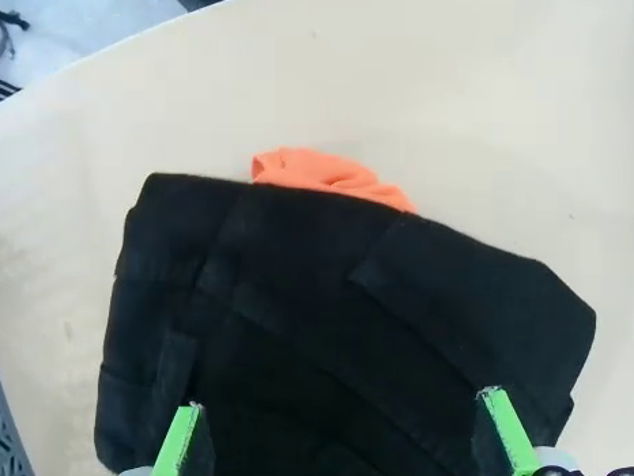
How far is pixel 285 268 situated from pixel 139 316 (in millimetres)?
60

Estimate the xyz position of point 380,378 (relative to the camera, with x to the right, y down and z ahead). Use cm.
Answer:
(2.6, 5.8, 19.7)

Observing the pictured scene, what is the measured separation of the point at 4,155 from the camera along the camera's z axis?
12.99 inches

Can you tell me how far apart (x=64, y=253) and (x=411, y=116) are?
0.257 m

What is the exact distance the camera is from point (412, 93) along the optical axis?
299 millimetres

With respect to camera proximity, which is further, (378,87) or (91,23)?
(91,23)

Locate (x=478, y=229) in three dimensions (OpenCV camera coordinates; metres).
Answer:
(0.100, -0.006, 0.295)

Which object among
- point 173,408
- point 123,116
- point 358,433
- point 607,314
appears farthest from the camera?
point 123,116

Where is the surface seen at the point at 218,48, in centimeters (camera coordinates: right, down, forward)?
(-6.8, -12.9, 31.3)

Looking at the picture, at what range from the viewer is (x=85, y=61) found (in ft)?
1.062

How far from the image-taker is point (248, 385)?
0.178 m

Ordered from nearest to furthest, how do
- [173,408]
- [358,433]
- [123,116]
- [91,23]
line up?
[173,408], [358,433], [123,116], [91,23]

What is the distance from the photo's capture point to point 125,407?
0.579ft

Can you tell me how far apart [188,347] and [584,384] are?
26.0cm

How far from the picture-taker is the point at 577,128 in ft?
0.946

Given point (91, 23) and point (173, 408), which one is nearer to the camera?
point (173, 408)

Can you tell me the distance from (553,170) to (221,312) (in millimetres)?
230

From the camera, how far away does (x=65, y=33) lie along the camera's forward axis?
4.153 feet

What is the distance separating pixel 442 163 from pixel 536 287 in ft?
0.360

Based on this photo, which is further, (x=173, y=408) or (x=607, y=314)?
(x=607, y=314)

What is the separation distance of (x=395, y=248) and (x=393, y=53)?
0.522 feet

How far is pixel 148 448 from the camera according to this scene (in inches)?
6.73

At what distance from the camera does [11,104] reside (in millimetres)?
331
